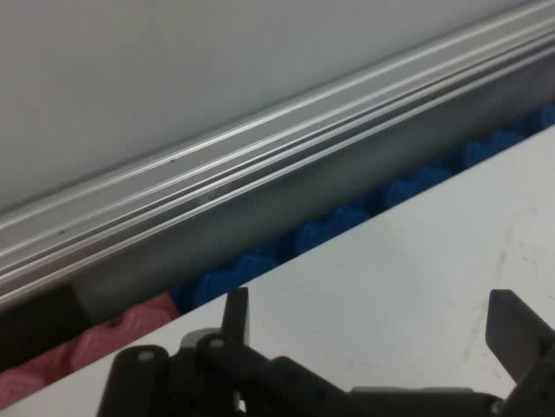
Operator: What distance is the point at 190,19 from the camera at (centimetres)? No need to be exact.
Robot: Approximately 42 cm.
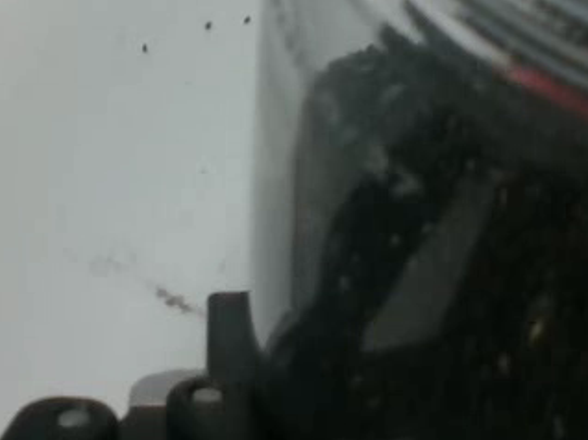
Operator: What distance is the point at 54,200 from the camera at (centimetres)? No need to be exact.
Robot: Approximately 46 cm.
